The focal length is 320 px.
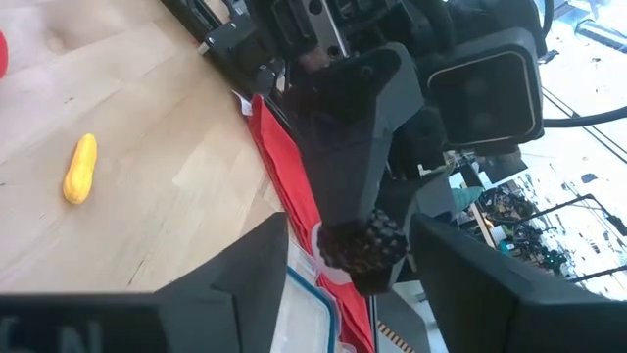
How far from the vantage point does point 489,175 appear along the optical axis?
354.2 centimetres

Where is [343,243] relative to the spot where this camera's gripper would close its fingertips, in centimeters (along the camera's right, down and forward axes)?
(0.0, 0.5, 0.1)

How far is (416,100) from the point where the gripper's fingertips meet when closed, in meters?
0.072

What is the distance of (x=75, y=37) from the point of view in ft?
0.996

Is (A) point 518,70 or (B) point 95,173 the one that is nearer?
(A) point 518,70

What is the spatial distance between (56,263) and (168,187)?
11.5 cm

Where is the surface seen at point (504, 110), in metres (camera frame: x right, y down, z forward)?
(0.098, -0.033, 0.162)

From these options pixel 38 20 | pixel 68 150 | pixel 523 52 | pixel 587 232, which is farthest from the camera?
pixel 587 232

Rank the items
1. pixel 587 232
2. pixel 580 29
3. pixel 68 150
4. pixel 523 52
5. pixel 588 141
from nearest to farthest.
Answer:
pixel 523 52, pixel 68 150, pixel 587 232, pixel 588 141, pixel 580 29

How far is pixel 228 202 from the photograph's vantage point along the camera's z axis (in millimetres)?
370

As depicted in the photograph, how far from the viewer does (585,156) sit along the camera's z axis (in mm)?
3152

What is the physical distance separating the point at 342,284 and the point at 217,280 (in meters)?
0.431

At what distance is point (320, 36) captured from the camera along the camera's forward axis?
14.8 cm

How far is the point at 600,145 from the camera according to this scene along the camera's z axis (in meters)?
3.120

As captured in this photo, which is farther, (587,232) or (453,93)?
(587,232)

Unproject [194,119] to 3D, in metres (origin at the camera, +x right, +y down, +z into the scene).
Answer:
(-0.145, -0.069, 0.390)

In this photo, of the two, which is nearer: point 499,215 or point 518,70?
point 518,70

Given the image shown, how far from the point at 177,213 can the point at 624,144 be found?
163.27 inches

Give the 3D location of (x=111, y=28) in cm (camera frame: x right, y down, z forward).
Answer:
(-22.1, -16.1, 34.7)

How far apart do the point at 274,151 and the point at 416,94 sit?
14.12 inches

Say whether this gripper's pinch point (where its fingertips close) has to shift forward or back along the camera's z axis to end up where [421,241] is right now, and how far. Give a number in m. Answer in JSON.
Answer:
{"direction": "back", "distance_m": 0.019}

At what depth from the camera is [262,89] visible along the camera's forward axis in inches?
20.52

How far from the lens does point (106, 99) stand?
0.984 ft

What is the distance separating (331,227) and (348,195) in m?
0.014

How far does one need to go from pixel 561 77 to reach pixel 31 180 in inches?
178.50

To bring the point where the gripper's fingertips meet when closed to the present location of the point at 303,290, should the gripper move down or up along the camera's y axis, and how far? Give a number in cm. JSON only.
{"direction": "down", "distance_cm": 12.5}

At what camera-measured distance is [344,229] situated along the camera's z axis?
11.2 centimetres
